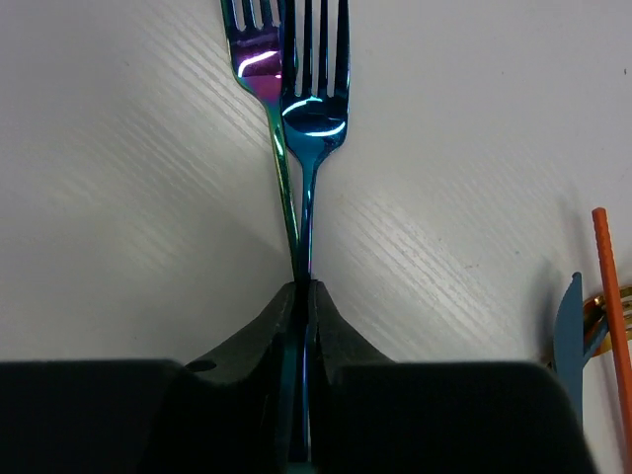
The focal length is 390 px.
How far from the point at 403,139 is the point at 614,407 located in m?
0.160

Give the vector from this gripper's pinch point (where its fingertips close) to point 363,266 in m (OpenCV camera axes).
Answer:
(0.023, -0.009, 0.004)

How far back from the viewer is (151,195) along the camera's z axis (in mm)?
139

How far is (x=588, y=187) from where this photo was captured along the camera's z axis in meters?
0.160

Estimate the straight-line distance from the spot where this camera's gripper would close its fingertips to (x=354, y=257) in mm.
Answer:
23

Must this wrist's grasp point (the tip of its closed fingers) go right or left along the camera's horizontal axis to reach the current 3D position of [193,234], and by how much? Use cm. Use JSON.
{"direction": "left", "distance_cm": 4.1}

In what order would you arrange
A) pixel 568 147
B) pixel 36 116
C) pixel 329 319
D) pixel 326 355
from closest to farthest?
pixel 326 355 → pixel 329 319 → pixel 36 116 → pixel 568 147

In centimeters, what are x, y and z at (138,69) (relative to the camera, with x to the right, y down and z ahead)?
(-6.1, -5.8, 13.2)

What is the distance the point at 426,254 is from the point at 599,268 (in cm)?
7.9

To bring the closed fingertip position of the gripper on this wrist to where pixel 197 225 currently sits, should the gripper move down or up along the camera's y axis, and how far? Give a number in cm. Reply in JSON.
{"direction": "up", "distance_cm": 2.4}

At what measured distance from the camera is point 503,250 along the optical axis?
0.159m

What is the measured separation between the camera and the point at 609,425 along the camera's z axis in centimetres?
18.1

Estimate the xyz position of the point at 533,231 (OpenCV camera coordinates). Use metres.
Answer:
(0.089, -0.003, 0.160)

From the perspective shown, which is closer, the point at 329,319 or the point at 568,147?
the point at 329,319

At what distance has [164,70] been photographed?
133mm

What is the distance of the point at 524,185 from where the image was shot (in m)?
0.156

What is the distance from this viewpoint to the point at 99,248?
0.460ft

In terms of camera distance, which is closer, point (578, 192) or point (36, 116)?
point (36, 116)

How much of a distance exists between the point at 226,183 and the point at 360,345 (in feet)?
0.271

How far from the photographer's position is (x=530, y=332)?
0.167 meters

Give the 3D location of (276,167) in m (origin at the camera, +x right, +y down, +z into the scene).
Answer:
(-0.015, -0.026, 0.143)

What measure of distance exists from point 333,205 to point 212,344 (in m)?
0.071

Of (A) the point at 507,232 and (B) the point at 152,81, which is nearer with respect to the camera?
(B) the point at 152,81

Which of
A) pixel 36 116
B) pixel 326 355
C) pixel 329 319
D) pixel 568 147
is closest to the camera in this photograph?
pixel 326 355

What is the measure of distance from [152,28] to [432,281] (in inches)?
5.43

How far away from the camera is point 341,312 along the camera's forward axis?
15.5 cm

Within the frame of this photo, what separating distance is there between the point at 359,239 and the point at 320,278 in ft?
0.071
